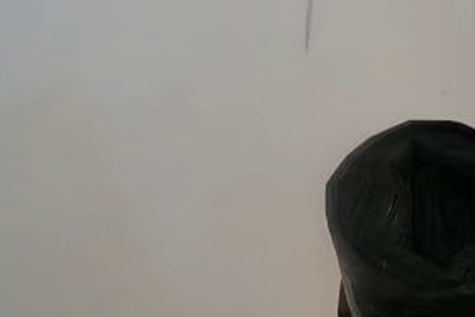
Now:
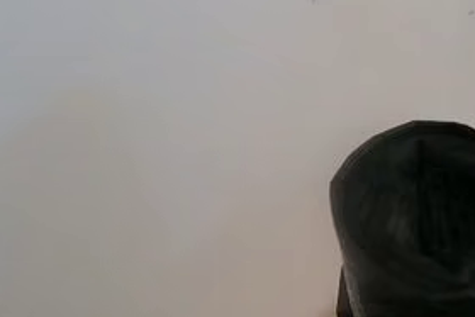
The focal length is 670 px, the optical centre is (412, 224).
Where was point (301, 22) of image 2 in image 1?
[284, 122]
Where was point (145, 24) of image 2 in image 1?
[140, 141]
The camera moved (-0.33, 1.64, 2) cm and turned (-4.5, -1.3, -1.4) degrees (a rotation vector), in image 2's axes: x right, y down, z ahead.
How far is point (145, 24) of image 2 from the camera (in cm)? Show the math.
In image 1: (140, 141)
Lens distortion: small
Without the rotation = (140, 141) rotated by (4.5, 1.3, 1.4) degrees = (157, 81)
Parallax in y = 81 - 24 = 57 px
Pixels from centre = 81 - 224 = -143 px
Depth = (focal length * move down - pixels from centre * move ahead) / parallax = (670 * 1.64 - (-143) * 2) / 57 = (1098.8 - (-286)) / 57 = 1384.8 / 57 = 24.3 cm
